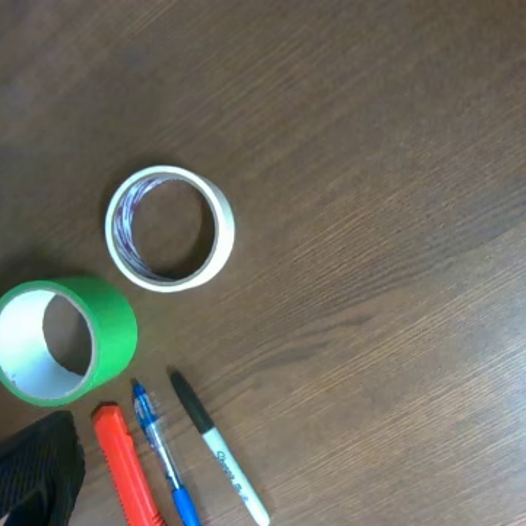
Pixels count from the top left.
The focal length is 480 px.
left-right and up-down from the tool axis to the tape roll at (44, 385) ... left: 20.1 cm, down: 15.9 cm
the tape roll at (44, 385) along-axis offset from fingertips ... 20.9 cm
